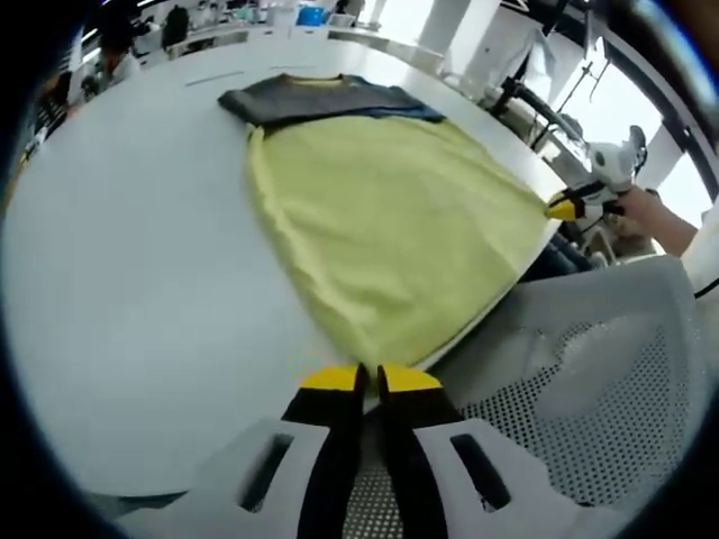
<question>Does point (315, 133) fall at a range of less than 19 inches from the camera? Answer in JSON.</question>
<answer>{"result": true}</answer>
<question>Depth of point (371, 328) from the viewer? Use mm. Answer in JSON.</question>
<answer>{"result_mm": 140}</answer>
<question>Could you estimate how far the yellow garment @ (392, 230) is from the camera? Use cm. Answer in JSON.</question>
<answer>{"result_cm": 18.1}</answer>
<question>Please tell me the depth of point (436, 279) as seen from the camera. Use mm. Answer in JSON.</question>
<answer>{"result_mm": 170}</answer>
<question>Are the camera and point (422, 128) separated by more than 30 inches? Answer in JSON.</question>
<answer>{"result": false}</answer>
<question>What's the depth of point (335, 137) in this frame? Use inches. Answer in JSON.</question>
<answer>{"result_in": 8.9}</answer>
